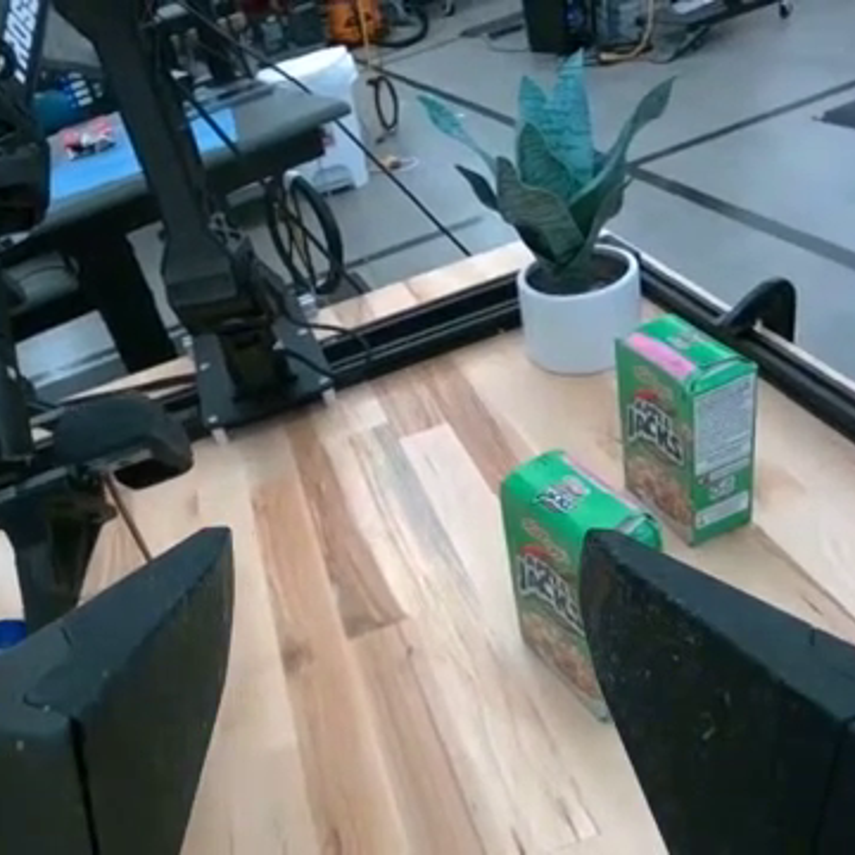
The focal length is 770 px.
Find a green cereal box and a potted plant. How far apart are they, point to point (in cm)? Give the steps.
Green cereal box: at (687, 381), depth ≈ 41.6 cm
Potted plant: at (554, 191), depth ≈ 60.1 cm
Offset in the image plane ≈ 16.2 cm
Depth offset = 60.1 - 41.6 = 18.5 cm
Total distance = √(offset in the image plane² + depth offset²) = √(16.2² + 18.5²) = 24.6 cm
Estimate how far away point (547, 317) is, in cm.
64.8
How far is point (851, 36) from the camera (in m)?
4.107
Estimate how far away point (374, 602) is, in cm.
51.5
